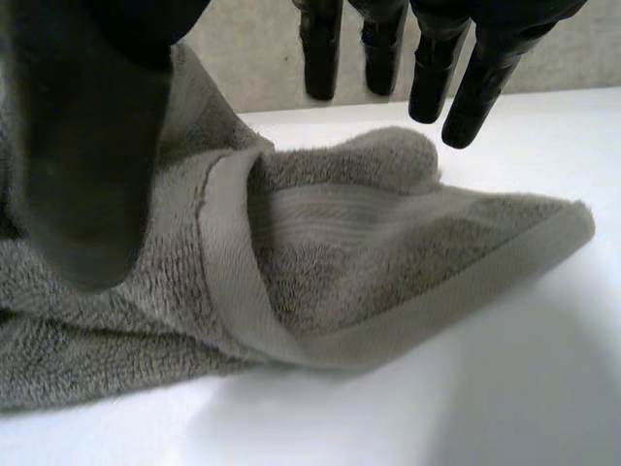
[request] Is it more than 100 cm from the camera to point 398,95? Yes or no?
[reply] no
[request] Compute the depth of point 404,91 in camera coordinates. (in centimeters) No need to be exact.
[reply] 67 cm
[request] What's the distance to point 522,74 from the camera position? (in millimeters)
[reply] 573 mm
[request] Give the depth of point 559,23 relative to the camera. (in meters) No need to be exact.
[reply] 0.53 m
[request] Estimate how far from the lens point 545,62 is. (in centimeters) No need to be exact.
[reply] 55 cm
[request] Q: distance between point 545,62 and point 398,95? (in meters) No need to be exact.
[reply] 0.23 m
